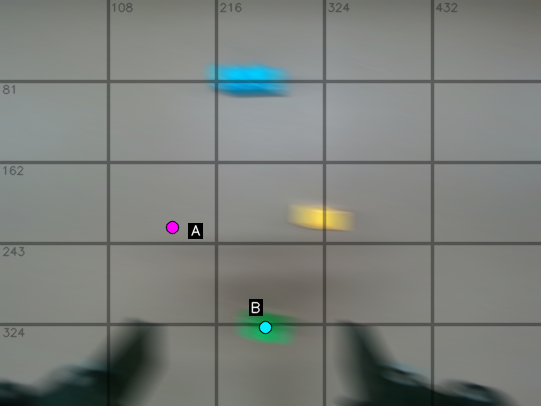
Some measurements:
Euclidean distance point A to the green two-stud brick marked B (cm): 24
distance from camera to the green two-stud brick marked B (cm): 56
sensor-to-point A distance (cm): 59
